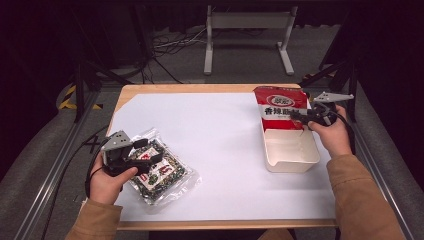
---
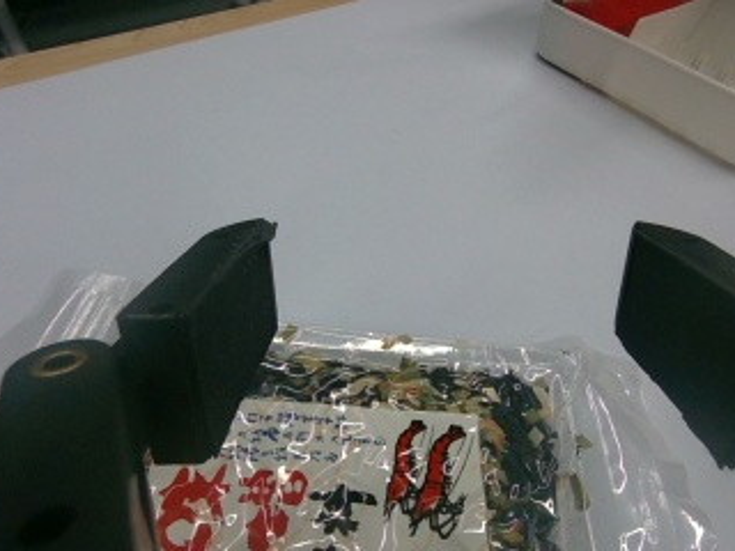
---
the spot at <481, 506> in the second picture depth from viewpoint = 174 mm
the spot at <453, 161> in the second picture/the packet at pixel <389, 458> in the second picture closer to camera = the packet at pixel <389, 458> in the second picture
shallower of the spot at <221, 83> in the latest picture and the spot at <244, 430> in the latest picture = the spot at <244, 430> in the latest picture
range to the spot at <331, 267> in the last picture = 260 mm
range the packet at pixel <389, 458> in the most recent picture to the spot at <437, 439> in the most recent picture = 20 mm
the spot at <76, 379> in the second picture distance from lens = 68 mm
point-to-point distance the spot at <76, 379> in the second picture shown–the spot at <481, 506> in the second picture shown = 149 mm
